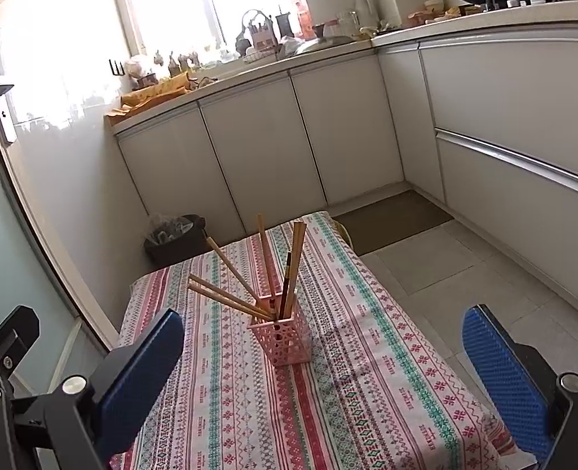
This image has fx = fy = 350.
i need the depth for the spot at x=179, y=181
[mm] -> 1481 mm
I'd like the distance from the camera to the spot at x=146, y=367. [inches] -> 3.5 in
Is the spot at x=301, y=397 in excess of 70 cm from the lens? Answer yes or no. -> no
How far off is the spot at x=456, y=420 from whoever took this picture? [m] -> 0.358 m
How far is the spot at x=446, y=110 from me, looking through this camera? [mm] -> 1008 mm
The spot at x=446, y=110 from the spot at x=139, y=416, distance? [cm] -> 117.5 cm
